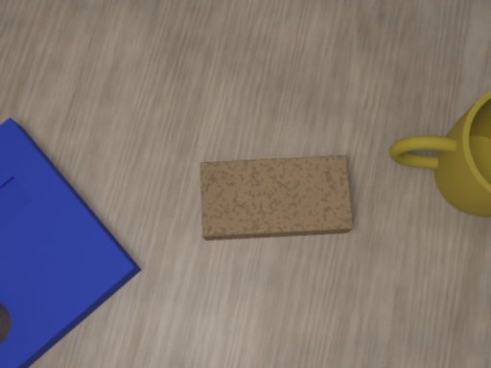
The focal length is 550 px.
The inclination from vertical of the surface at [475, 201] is 3°.
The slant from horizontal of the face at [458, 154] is 90°.
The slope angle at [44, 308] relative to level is 0°.
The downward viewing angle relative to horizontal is 77°.
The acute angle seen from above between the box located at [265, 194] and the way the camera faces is 88°.
